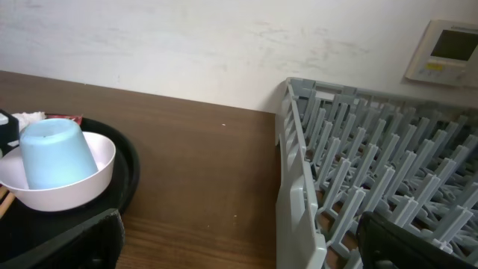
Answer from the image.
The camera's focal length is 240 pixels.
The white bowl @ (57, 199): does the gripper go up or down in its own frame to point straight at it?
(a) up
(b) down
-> (b) down
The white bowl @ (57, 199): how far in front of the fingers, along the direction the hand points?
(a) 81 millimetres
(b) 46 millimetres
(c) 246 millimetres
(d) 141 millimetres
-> (d) 141 millimetres
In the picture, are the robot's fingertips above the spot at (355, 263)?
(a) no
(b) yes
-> (b) yes
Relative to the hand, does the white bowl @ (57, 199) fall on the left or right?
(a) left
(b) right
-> (a) left
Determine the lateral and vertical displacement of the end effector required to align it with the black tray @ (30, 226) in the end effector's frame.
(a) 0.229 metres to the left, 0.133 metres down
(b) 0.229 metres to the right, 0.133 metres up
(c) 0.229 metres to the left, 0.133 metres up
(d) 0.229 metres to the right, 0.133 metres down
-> (a) 0.229 metres to the left, 0.133 metres down
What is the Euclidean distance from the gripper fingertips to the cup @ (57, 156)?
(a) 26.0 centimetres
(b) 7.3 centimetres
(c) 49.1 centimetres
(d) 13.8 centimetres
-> (a) 26.0 centimetres
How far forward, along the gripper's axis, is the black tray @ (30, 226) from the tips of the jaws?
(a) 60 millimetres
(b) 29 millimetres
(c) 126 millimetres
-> (c) 126 millimetres
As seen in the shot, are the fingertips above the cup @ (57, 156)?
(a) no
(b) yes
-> (a) no
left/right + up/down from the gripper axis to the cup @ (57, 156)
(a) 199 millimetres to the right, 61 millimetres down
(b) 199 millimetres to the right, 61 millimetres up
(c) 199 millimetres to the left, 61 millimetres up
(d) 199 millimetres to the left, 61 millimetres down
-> (d) 199 millimetres to the left, 61 millimetres down
